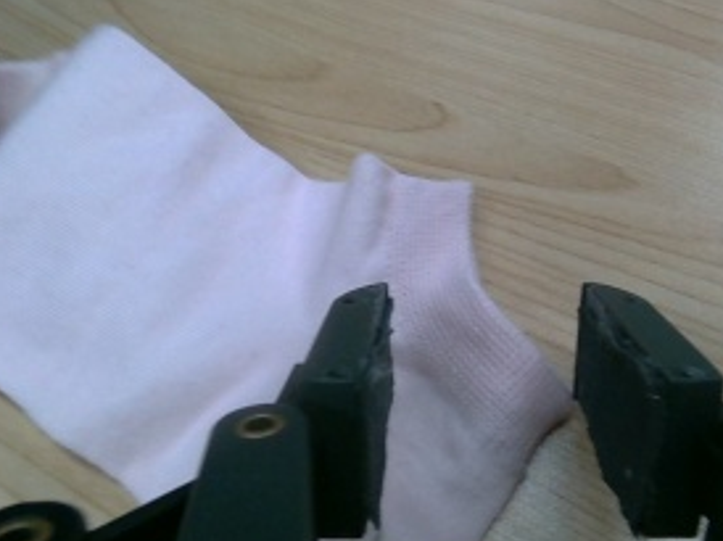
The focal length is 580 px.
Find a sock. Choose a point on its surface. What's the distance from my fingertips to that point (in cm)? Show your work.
Where the fingertips would meet: at (485, 333), depth ≈ 11.2 cm
Sock: at (146, 273), depth ≈ 13.6 cm
Ahead = object depth − fingertip depth = 13.6 − 11.2 = 2.4 cm
Right of the fingertips ≈ -7.8 cm
Down from the fingertips ≈ -1.3 cm
Total distance = √(ahead² + right² + down²) = √(2.4² + (-7.8)² + (-1.3)²) = 8.3 cm
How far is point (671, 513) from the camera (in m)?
0.074
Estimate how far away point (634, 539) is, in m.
0.100
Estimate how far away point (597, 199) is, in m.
0.136
